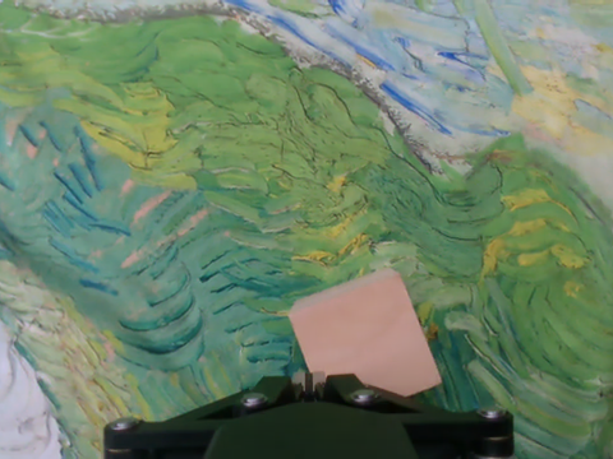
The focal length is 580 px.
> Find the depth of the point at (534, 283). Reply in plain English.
Estimated at 0.343 meters.
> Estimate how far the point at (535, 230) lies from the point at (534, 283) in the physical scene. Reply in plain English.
~0.032 meters
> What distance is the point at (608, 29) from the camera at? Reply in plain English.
Close to 0.343 meters.
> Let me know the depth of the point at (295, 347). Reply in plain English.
About 0.348 meters from the camera.
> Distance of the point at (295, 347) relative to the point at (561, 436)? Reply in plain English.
Looks like 0.165 meters.
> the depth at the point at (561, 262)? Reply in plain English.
Approximately 0.342 meters.
